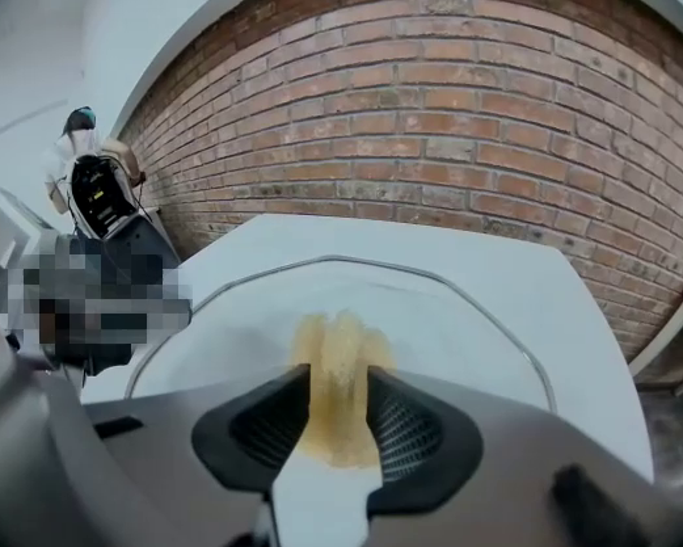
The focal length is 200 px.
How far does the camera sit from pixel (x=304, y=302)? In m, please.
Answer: roughly 0.269 meters
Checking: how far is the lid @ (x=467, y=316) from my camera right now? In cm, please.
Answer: roughly 22.2 centimeters
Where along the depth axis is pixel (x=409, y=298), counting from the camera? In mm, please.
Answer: roughly 258 millimeters
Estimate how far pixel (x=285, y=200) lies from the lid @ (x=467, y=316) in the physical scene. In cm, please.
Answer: roughly 66.1 centimeters
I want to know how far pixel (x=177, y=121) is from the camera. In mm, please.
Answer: roughly 632 millimeters
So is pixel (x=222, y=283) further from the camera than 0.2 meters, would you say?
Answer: yes
